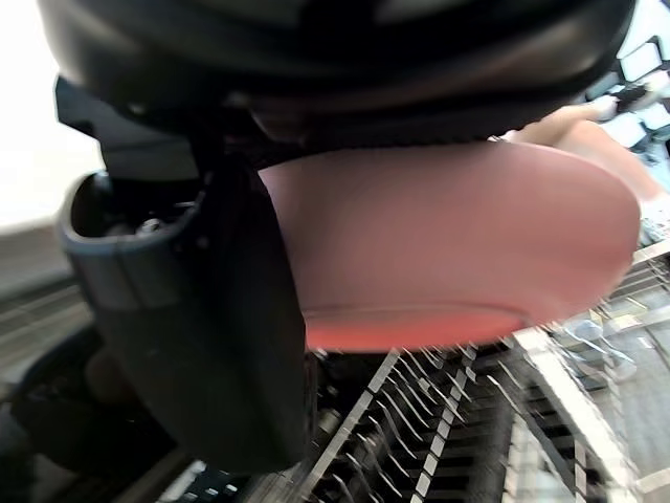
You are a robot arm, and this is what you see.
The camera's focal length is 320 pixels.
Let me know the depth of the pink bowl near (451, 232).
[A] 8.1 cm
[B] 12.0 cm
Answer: [A]
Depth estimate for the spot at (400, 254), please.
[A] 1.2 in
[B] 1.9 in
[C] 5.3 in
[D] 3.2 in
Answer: [D]
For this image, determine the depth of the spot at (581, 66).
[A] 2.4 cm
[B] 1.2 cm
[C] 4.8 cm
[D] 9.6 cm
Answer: [C]
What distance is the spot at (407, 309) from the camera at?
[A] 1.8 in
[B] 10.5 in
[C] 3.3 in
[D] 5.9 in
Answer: [C]
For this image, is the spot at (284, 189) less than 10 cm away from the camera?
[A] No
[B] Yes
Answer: [B]
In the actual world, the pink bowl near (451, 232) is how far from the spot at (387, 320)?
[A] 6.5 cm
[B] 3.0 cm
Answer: [B]
